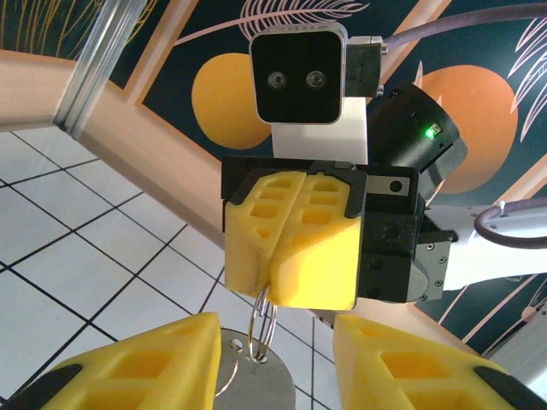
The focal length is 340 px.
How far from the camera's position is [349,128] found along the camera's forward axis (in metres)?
0.172

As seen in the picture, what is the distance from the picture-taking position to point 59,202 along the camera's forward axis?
1.531 ft

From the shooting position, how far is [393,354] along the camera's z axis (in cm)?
7.0

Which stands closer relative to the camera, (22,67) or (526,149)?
(22,67)

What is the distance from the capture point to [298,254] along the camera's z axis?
0.334ft

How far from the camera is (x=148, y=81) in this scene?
646 mm

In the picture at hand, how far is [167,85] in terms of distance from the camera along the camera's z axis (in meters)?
0.645

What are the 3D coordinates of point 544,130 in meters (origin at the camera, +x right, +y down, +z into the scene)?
(0.479, -0.135, 0.589)

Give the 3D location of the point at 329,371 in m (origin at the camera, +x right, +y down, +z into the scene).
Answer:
(0.095, 0.270, 0.552)

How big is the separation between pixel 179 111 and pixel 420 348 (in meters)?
0.660

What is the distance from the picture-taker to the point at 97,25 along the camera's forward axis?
589 mm

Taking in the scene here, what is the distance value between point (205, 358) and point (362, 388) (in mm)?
35

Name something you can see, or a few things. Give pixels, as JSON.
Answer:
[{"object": "flat silvery disc", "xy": [256, 386]}]

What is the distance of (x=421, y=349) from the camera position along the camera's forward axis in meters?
0.071

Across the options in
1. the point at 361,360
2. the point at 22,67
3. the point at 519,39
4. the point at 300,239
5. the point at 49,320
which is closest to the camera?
the point at 361,360

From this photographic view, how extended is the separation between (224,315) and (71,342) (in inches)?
8.46

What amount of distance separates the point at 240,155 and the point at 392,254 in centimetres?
53.0

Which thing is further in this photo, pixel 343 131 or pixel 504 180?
pixel 504 180
